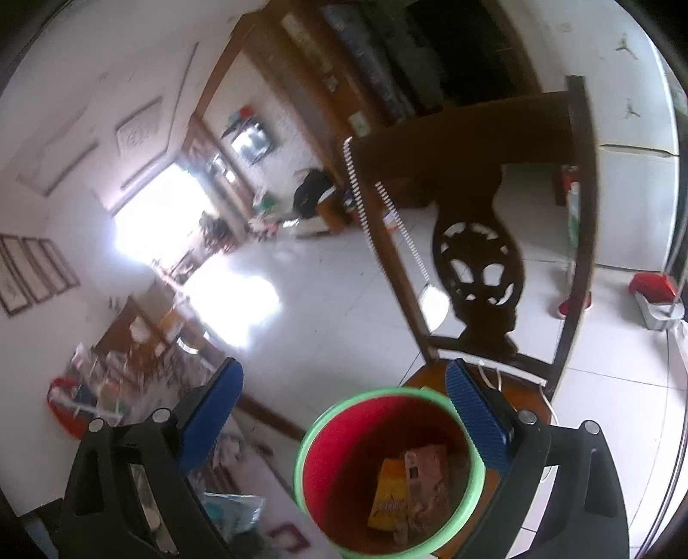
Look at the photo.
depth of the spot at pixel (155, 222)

3.91m

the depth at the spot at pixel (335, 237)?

2.57m

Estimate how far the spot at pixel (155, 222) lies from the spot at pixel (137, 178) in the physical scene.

0.96m

